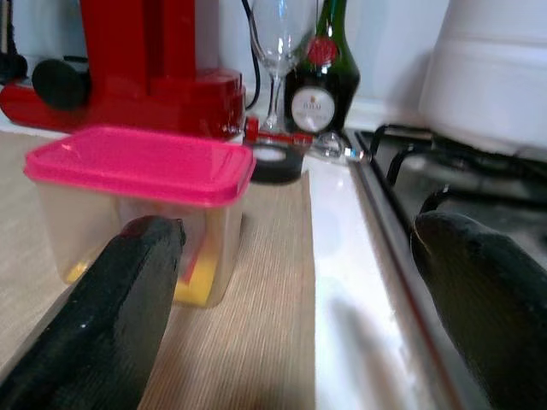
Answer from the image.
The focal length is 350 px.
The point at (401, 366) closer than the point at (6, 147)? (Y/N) Y.
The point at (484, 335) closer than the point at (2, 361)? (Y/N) Y.
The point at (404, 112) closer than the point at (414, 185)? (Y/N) N.
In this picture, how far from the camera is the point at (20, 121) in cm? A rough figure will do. 39 centimeters.
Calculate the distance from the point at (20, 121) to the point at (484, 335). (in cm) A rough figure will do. 47 centimeters.
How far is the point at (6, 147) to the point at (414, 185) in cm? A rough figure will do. 38 centimeters.
